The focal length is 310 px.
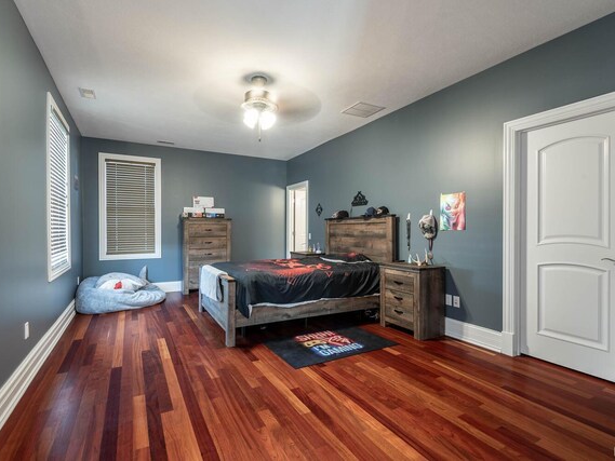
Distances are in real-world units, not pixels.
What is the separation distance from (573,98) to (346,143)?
2.97 meters

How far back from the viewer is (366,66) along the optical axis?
2.92 meters

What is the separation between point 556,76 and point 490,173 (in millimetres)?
880

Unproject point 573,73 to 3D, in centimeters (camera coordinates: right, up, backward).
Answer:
(207, 122, -247)

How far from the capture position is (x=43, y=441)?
1.65m

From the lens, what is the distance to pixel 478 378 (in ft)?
7.84

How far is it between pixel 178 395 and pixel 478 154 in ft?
10.9

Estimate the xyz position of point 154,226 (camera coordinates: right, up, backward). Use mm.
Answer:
(-2822, 79, -5702)

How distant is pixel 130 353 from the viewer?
2.83 meters

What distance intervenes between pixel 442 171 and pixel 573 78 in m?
1.27

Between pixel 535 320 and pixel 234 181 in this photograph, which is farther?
pixel 234 181

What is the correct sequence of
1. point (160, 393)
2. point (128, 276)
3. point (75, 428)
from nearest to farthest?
point (75, 428), point (160, 393), point (128, 276)

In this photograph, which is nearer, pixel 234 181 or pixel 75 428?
pixel 75 428

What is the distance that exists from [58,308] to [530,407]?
4.37 metres

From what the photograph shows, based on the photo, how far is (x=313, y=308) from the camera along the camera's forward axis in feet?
11.2

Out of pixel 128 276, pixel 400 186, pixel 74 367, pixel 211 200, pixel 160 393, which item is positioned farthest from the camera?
pixel 211 200

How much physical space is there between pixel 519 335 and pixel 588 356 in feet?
1.57

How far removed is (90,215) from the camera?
204 inches

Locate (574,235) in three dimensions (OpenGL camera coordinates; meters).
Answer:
(2.14, -0.04, -2.54)

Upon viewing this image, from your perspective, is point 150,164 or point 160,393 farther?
point 150,164

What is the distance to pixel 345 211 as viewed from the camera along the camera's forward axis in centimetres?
500

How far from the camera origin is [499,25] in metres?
2.38

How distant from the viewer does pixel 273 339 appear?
324 cm
